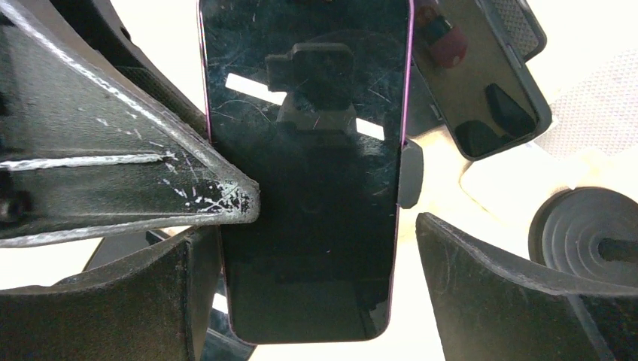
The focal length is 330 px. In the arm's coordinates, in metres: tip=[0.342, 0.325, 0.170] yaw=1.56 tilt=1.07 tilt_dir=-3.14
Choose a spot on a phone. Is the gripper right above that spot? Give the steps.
Phone: at (493, 107)
Where the gripper would land: (321, 219)
Offset right in the image ≈ 0.119 m
Offset up in the image ≈ 0.084 m
Image right, in the arm's axes = (cos(yaw), sin(yaw)) = (cos(1.56), sin(1.56)) = (0.011, 1.000)
Image up, in the arm's axes = (-sin(yaw), cos(yaw)) = (-1.000, 0.011)
Move = offset right × image right + offset up × image up = 0.119 × (0.011, 1.000) + 0.084 × (-1.000, 0.011) = (-0.083, 0.120) m
Goal = tip + move = (0.342, 0.325) + (-0.083, 0.120) = (0.259, 0.445) m
Length of the move = √((-0.083)² + 0.120²) = 0.146 m
Lined up (within 0.02 m)? 0.146 ≥ 0.02, so no
